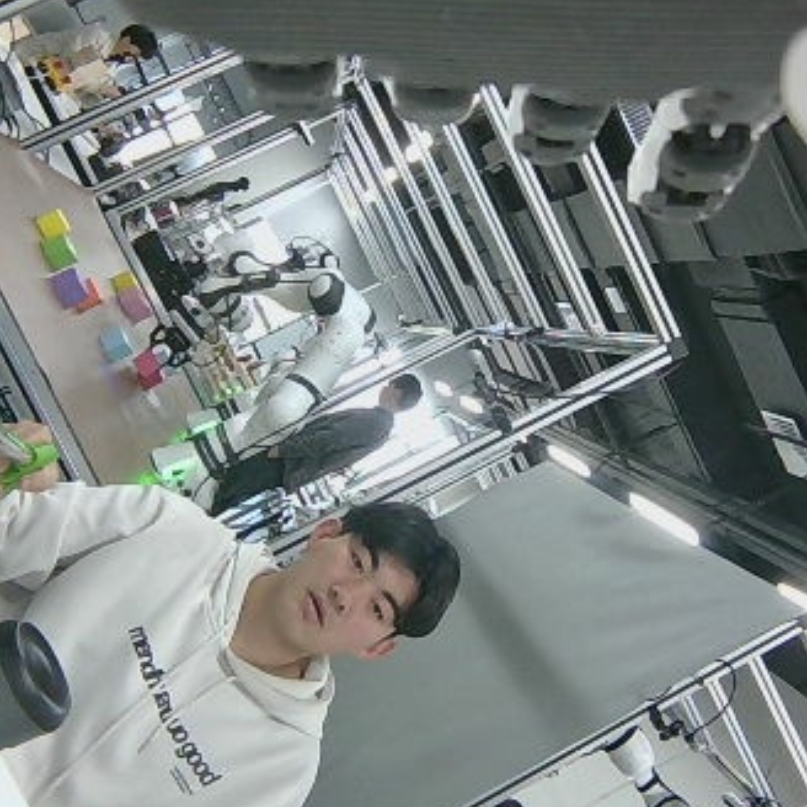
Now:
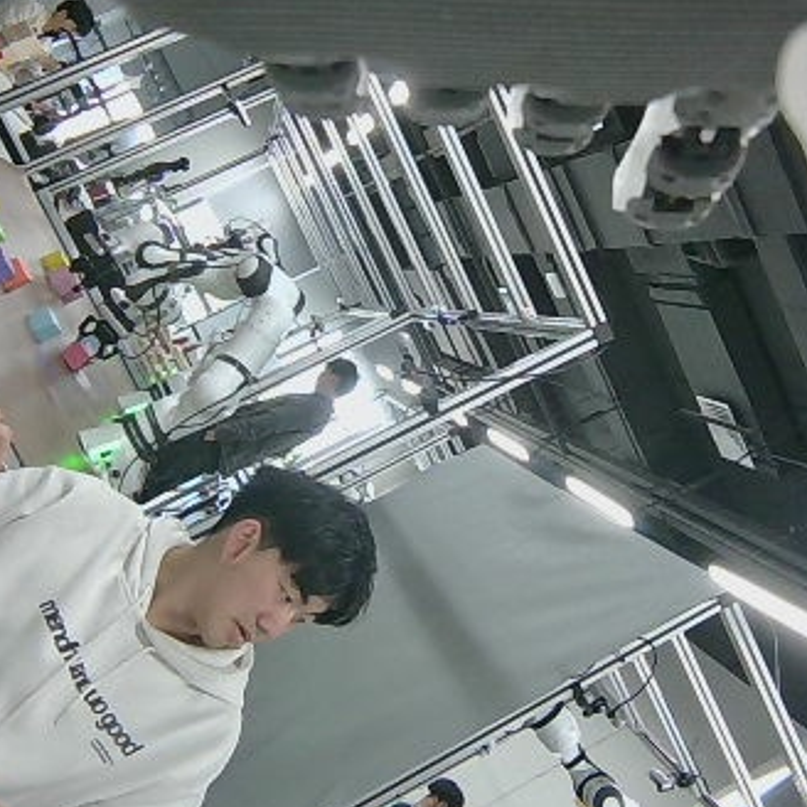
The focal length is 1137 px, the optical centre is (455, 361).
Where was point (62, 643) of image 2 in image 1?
[148, 670]
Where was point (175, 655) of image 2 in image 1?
[258, 686]
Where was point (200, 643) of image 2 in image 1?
[283, 673]
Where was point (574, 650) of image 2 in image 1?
[652, 672]
